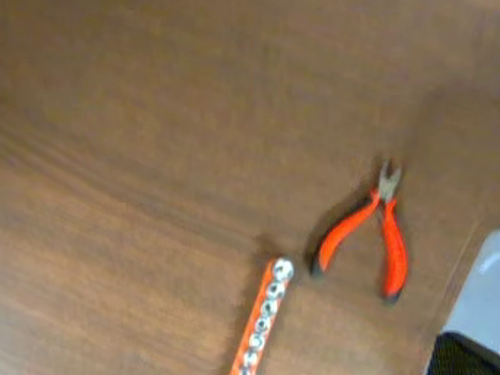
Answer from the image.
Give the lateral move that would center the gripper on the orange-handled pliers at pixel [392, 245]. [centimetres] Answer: Right 14.5cm.
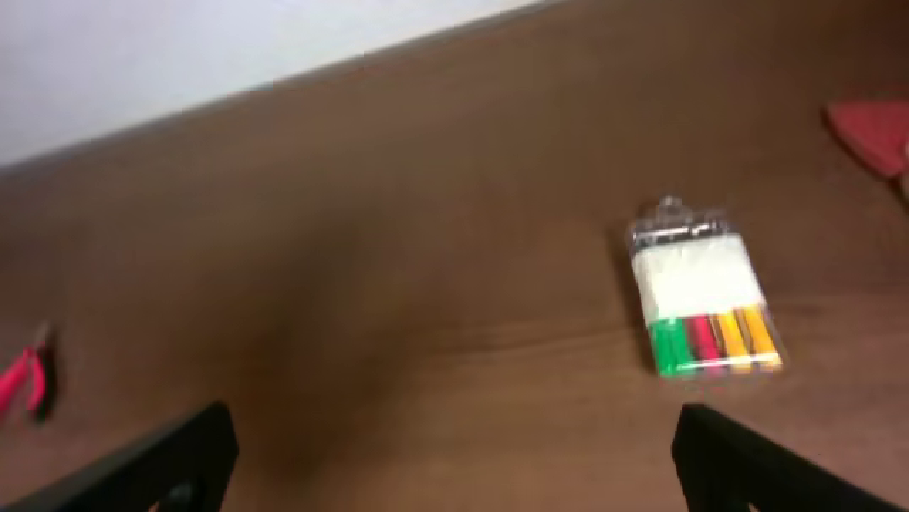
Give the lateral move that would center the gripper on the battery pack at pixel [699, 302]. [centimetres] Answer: Right 15.2cm.
